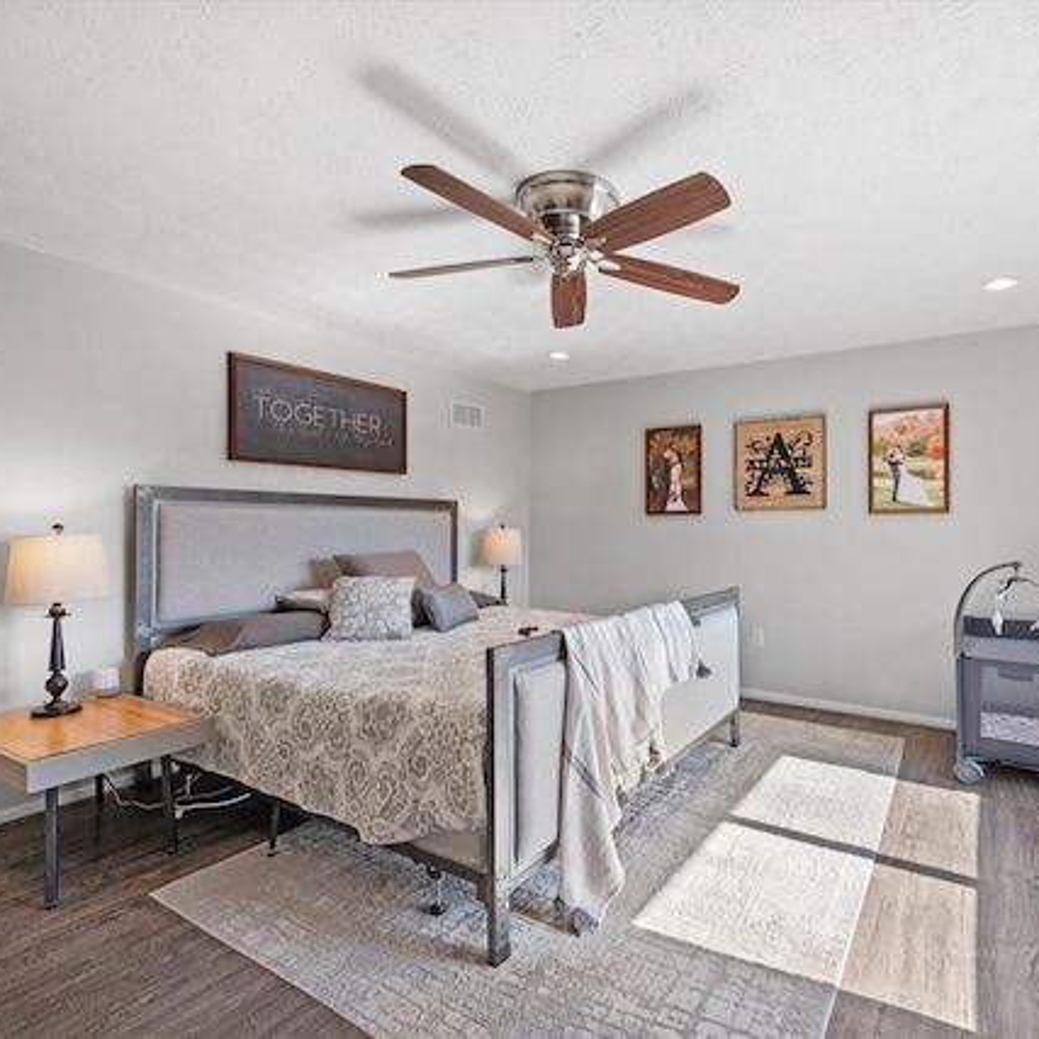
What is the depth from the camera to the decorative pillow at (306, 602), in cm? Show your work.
Edge pixels: (275, 597), (330, 601)
True size across the view: about 29.3 cm
Size in the image = sqrt((330 - 275)^2 + (601 - 597)^2) = 55 px
Focal length: about 640 px
Distance from the camera = focal length * true size / size in the image = 640 * 29.3 / 55 = 340.9 cm
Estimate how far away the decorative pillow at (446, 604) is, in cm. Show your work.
Edge pixels: (415, 606), (478, 607)
True size across the view: about 35.1 cm
Size in the image = sqrt((478 - 415)^2 + (607 - 606)^2) = 63 px
Distance from the camera = focal length * true size / size in the image = 640 * 35.1 / 63 = 356.6 cm
